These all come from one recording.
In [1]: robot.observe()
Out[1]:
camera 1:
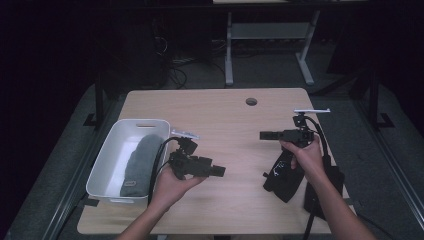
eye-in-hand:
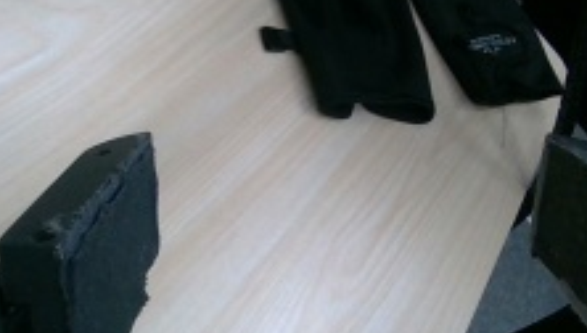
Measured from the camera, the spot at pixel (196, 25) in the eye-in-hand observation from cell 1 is 27 centimetres away.
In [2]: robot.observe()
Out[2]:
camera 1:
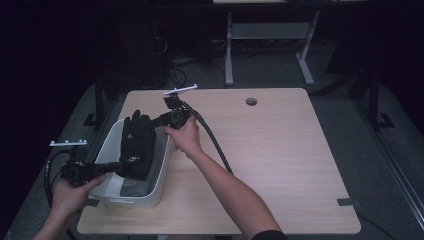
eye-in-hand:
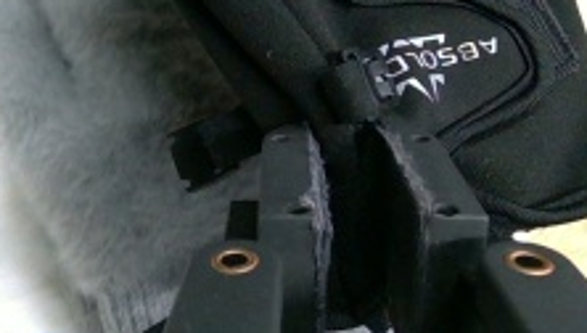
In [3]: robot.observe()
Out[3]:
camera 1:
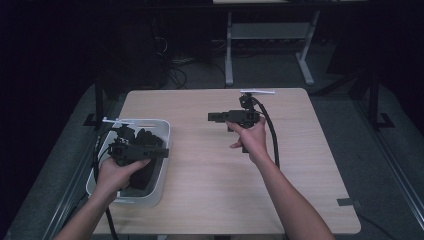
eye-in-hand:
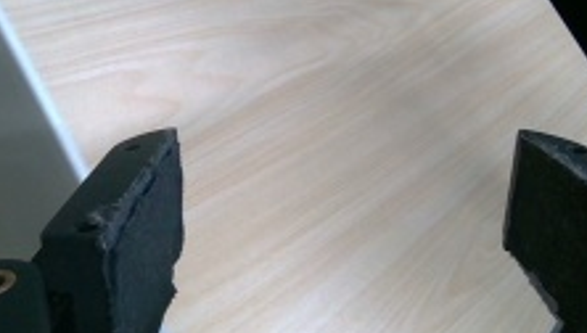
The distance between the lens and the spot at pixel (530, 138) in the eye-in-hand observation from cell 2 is 12 centimetres.
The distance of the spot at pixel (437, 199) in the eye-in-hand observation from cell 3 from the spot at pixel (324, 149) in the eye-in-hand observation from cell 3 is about 9 centimetres.
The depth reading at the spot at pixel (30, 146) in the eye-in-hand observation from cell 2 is 16 centimetres.
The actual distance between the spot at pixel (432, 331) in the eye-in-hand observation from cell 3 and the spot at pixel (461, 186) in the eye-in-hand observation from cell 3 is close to 11 centimetres.
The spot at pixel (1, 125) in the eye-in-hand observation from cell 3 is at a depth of 16 centimetres.
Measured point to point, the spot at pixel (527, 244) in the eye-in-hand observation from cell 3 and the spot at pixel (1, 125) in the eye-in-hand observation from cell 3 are 14 centimetres apart.
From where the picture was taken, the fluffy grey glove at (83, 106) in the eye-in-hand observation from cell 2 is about 17 centimetres away.
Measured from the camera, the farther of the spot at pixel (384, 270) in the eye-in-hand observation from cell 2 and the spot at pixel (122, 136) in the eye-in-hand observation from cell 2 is the spot at pixel (122, 136) in the eye-in-hand observation from cell 2.
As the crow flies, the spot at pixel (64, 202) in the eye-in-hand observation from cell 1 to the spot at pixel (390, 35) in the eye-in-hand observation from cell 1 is 28 centimetres.
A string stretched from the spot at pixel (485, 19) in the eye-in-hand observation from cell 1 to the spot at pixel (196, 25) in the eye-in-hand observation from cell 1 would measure 22 centimetres.
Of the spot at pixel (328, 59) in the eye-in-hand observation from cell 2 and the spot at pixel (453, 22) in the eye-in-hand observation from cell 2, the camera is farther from the spot at pixel (453, 22) in the eye-in-hand observation from cell 2.
